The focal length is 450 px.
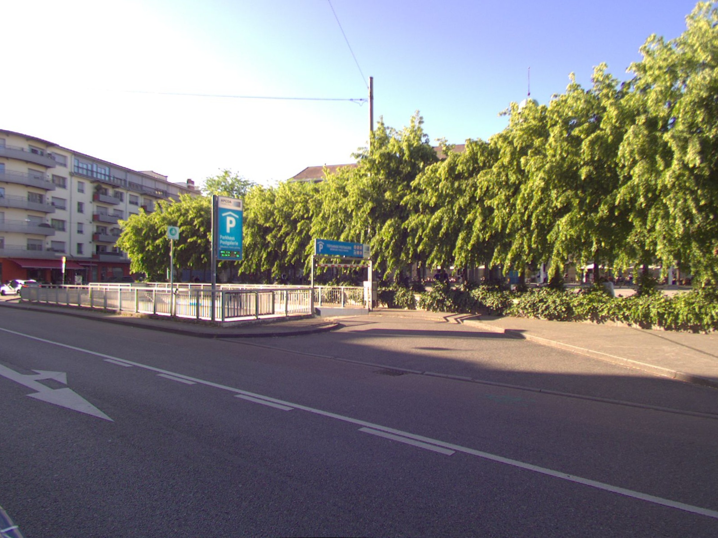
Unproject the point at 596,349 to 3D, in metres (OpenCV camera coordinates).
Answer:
(4.83, 1.59, 9.51)

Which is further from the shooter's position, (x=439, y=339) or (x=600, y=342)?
(x=439, y=339)

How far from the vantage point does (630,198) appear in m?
12.6

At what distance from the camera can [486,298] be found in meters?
17.0

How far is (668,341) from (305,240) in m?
18.7

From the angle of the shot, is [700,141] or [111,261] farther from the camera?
[111,261]

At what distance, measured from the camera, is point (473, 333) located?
41.2 feet

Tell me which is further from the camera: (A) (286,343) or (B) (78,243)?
(B) (78,243)

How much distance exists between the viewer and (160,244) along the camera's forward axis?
107 feet

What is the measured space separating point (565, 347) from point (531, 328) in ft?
8.84

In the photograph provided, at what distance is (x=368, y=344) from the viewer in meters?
10.9

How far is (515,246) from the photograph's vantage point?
49.0ft

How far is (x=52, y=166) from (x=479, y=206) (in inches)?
2281

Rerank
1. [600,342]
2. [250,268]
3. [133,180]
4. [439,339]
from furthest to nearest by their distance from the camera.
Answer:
[133,180], [250,268], [439,339], [600,342]

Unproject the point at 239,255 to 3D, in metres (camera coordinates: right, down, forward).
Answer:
(-3.95, -0.43, 14.58)

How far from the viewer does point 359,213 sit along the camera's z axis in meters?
20.8

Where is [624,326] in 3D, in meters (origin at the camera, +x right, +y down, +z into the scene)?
(7.50, 1.59, 13.27)

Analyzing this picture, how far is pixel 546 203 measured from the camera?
557 inches

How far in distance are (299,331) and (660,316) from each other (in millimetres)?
9567

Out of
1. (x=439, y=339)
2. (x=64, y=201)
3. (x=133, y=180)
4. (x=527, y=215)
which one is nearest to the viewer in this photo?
(x=439, y=339)

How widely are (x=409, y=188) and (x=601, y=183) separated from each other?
7904mm

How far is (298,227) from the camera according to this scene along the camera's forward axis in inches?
1059

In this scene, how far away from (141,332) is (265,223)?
15.5 m
